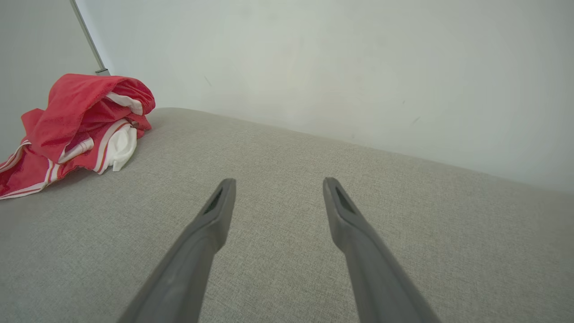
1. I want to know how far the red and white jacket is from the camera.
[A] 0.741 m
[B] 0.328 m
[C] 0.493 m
[B]
